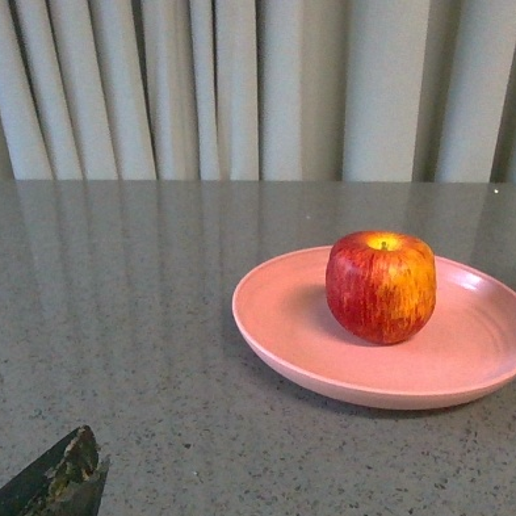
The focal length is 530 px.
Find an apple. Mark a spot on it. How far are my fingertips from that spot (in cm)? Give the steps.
Where the fingertips would meet: pixel (307, 433), depth ≈ 10.2 cm
Apple: pixel (382, 285), depth ≈ 30.4 cm
Ahead = object depth − fingertip depth = 30.4 − 10.2 = 20.2 cm
Right of the fingertips ≈ 6.1 cm
Down from the fingertips ≈ -4.3 cm
Straight-line distance = √(ahead² + right² + down²) = √(20.2² + 6.1² + (-4.3)²) = 21.5 cm
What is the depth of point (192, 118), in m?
0.681
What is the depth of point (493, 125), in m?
0.682
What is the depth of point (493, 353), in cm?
32.5
